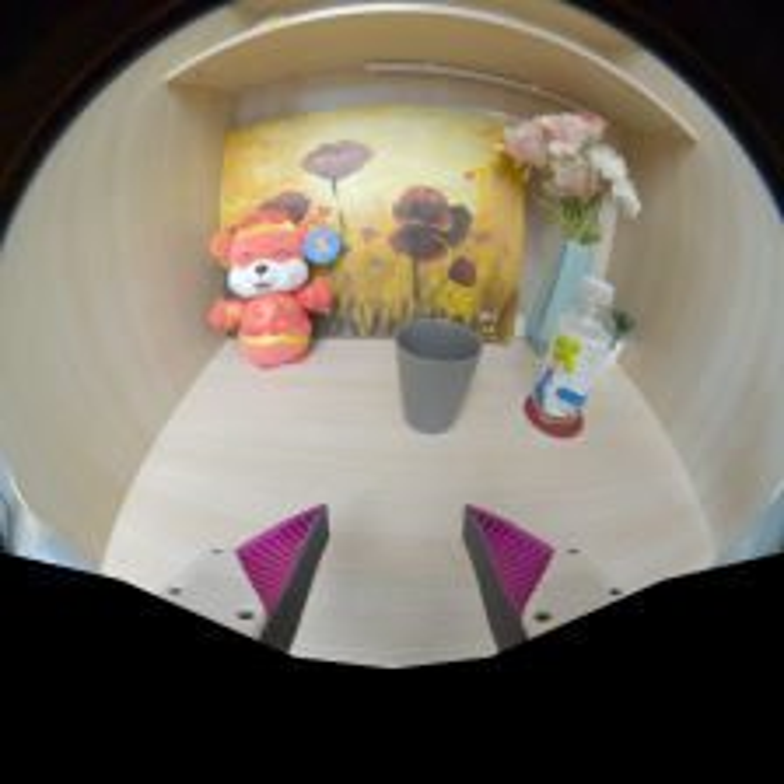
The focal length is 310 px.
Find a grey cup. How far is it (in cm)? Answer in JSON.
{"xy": [446, 369], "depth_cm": 26.7}
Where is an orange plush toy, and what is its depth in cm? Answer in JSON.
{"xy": [264, 250], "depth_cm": 34.0}
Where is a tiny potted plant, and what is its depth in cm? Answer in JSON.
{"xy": [621, 323], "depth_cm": 42.3}
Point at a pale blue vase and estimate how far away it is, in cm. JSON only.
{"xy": [558, 288], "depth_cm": 38.9}
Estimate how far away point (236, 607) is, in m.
0.062
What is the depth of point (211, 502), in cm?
25.5
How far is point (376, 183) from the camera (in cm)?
37.8
